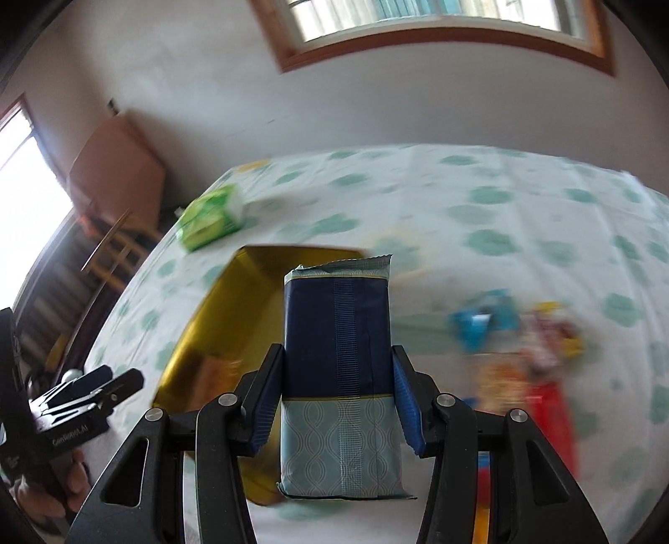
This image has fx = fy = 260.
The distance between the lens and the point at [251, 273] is 31.5 centimetres.
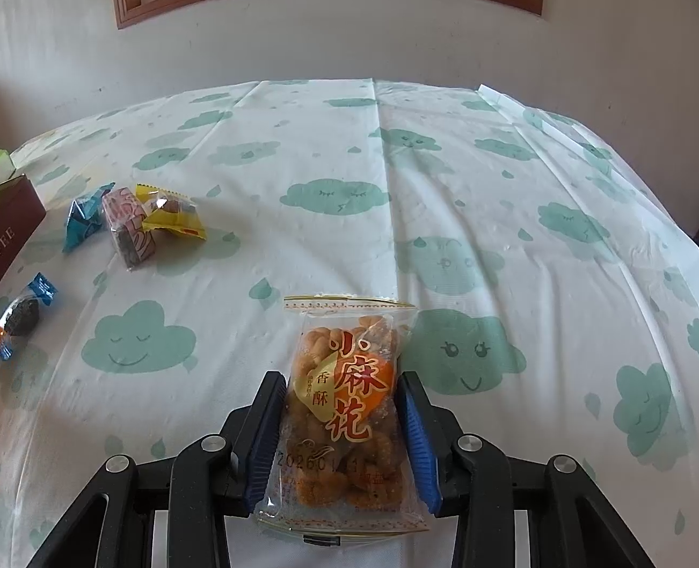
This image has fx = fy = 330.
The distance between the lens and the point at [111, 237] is 19.2 centimetres.
